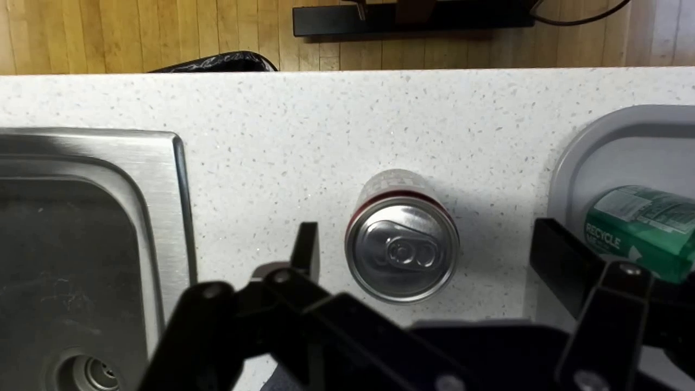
Can you see whether point <83, 100> or point <24, 191> is farther from the camera? Point <24, 191>.
Can you see whether point <616, 143> or point <33, 249> is farther from the camera? Point <33, 249>.
Can you see whether point <127, 366> or point <40, 185> is farther from the camera? Point <127, 366>.
Distance, point <127, 366> to point <616, 143>? In inches, please. 18.9 in.
Point <578, 291> — depth? In inches, please. 5.1 in.
